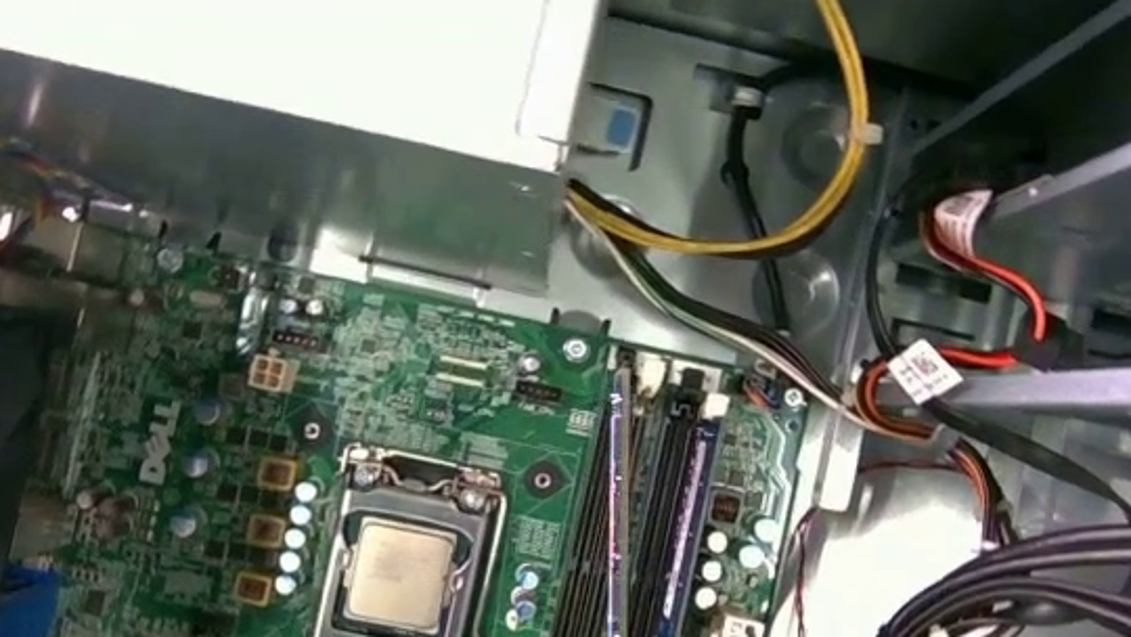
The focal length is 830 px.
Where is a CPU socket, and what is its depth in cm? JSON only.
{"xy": [422, 520], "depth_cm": 26.0}
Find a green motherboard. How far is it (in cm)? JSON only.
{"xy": [227, 401], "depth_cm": 26.2}
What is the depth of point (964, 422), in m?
0.208
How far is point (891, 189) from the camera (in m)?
0.281
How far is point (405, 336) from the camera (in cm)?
26.7
